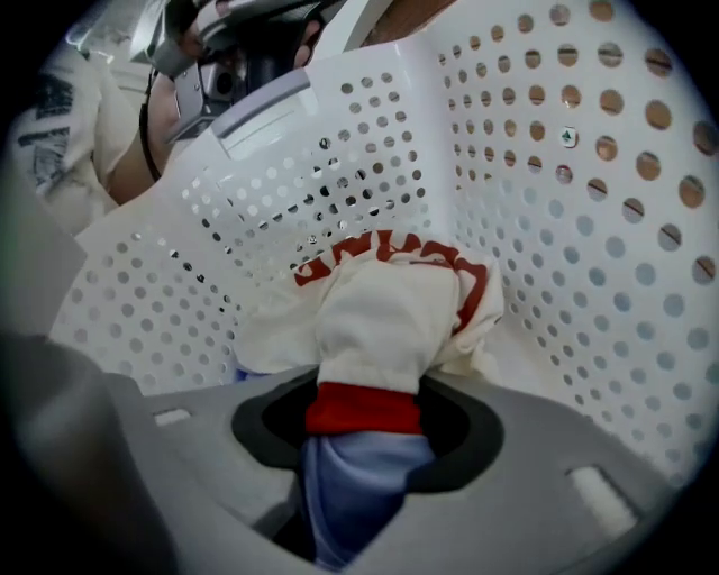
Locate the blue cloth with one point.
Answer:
(354, 483)

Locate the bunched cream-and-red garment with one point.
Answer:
[382, 302]

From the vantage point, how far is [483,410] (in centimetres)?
4.9
